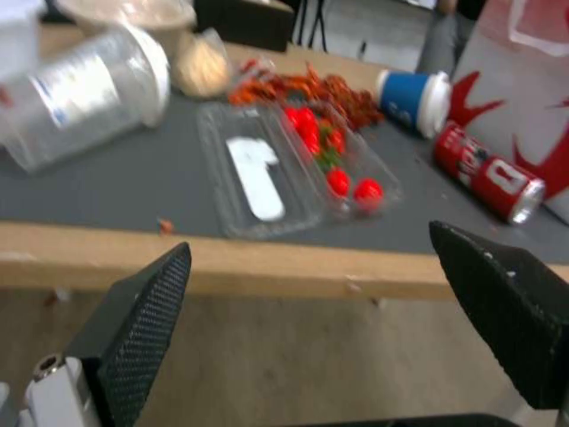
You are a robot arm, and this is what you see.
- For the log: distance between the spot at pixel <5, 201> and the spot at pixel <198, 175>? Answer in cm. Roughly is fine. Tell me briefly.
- About 16 centimetres apart.
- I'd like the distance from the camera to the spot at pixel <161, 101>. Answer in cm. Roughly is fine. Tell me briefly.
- Approximately 33 centimetres.
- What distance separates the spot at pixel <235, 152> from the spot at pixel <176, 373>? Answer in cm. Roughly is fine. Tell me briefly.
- Looks like 73 centimetres.
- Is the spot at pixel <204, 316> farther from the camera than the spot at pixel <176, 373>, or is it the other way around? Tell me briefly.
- I think the spot at pixel <204, 316>.
